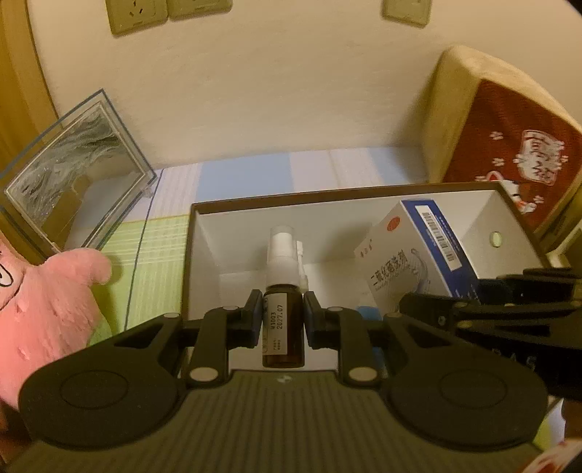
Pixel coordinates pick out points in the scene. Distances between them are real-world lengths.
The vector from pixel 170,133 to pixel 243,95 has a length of 13.3 cm.
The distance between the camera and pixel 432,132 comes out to 38.5 cm.
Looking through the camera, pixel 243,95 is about 37.0 cm away.
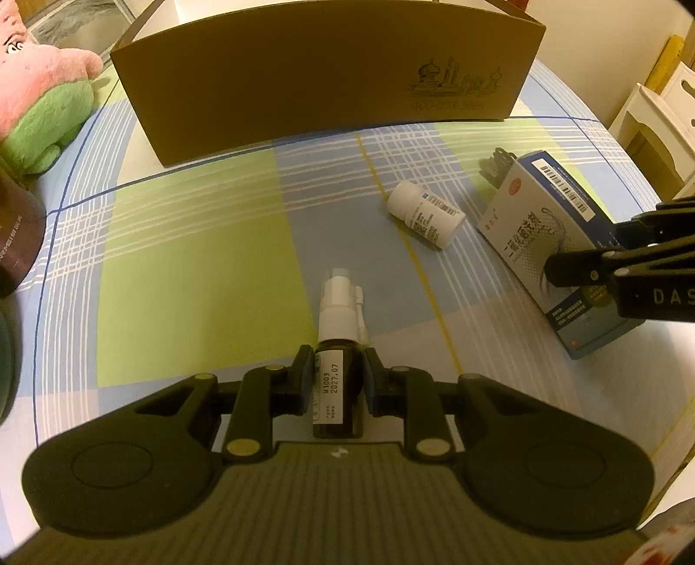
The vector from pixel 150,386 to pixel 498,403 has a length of 18.0 cm.
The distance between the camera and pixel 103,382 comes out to 15.9 cm.
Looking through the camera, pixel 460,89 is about 23.8 cm away.
